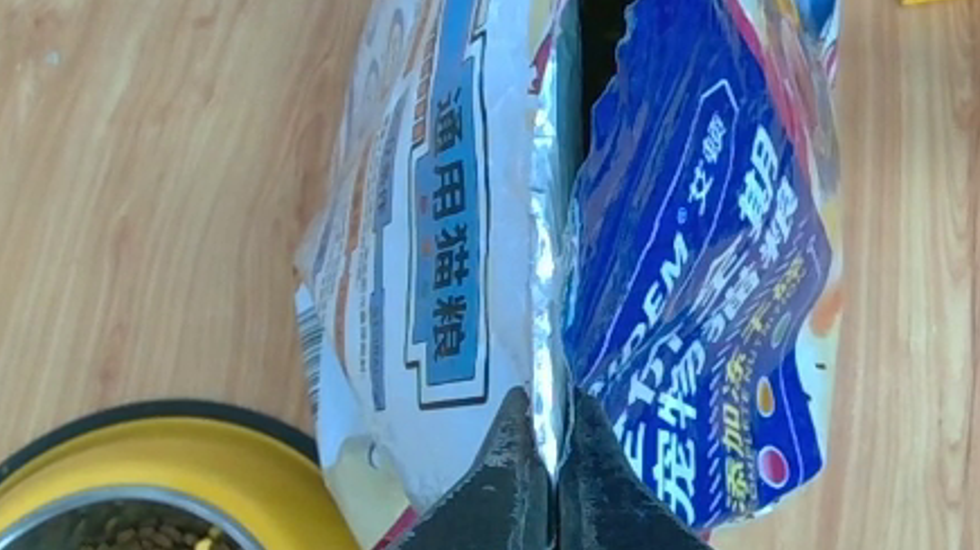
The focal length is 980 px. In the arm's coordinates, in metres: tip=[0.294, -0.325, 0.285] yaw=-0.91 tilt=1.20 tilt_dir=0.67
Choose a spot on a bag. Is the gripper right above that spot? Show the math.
Bag: at (719, 199)
Spot straight below the gripper: (555, 411)
Offset right in the picture ≈ 0.031 m
Offset up in the picture ≈ 0.046 m
Picture right, in the arm's axes = (cos(yaw), sin(yaw)) = (cos(-0.91), sin(-0.91)) = (0.614, -0.790)
Picture up, in the arm's axes = (-sin(yaw), cos(yaw)) = (0.790, 0.614)
Move = offset right × picture right + offset up × picture up = 0.031 × (0.614, -0.790) + 0.046 × (0.790, 0.614) = (0.055, 0.004) m
Goal = tip + move = (0.294, -0.325) + (0.055, 0.004) = (0.349, -0.321) m
Distance to move = √(0.055² + 0.004²) = 0.055 m
Lined up (within 0.02 m)? 0.055 ≥ 0.02, so no
